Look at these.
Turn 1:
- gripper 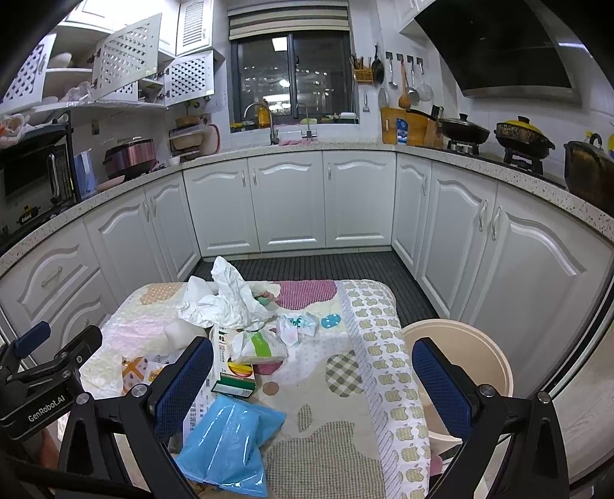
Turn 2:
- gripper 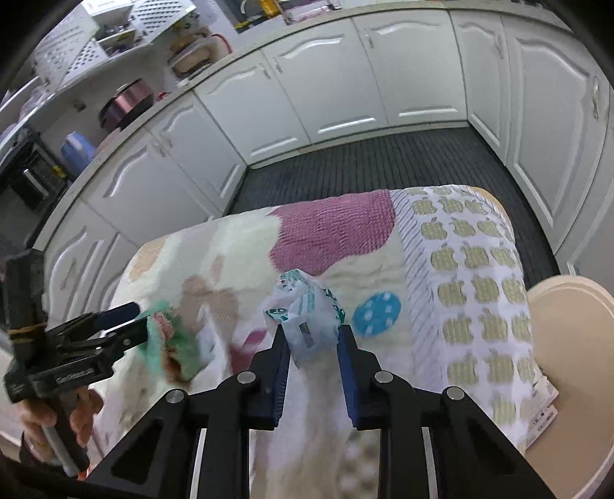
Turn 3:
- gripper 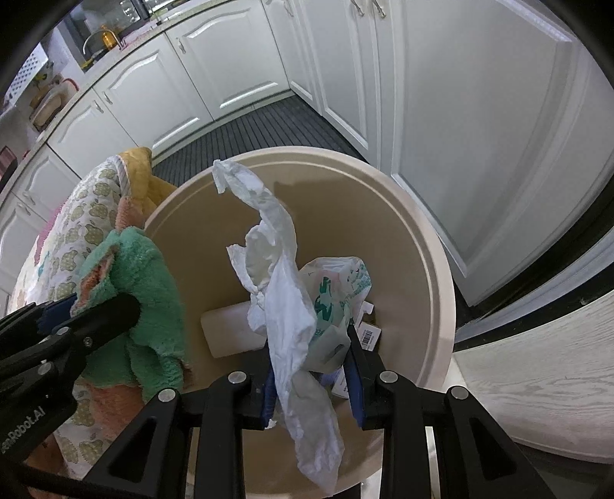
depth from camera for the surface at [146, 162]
0.6 ft
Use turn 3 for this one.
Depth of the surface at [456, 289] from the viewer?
1.7 ft
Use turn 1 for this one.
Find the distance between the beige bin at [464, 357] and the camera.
1.4 ft
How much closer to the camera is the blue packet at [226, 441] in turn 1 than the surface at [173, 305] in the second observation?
0.2 ft
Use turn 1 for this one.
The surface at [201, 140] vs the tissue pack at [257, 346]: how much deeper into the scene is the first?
4.1 ft
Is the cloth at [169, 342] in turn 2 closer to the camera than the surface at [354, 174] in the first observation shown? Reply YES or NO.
YES
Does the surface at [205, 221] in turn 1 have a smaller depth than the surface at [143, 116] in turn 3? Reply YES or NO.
NO
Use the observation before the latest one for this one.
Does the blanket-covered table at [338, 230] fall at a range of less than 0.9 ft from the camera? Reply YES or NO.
YES
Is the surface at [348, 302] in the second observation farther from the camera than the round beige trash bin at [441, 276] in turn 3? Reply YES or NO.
YES
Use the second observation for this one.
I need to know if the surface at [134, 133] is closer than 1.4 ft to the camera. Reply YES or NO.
NO
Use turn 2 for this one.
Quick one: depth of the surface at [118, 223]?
2.0 ft
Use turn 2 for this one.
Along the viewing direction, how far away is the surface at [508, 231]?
0.5 ft
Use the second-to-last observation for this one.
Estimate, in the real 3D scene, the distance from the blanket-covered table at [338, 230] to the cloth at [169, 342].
0.5 ft
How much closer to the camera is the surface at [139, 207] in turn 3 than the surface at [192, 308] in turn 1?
0.4 ft
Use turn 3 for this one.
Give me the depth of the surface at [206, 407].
0.2 ft
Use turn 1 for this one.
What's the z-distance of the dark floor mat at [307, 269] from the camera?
4.9 ft
